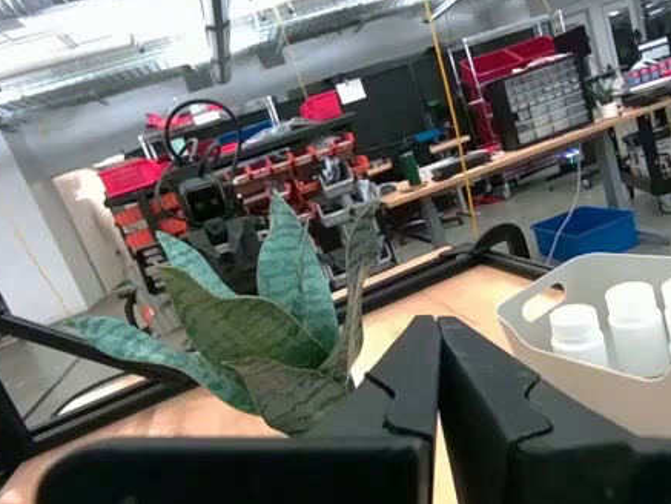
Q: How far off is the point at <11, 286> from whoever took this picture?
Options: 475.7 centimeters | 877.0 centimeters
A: 475.7 centimeters
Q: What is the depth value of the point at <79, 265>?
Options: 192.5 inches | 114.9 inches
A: 192.5 inches
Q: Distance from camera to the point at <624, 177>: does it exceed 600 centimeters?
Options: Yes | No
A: No
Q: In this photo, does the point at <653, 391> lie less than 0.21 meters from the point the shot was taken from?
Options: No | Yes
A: No
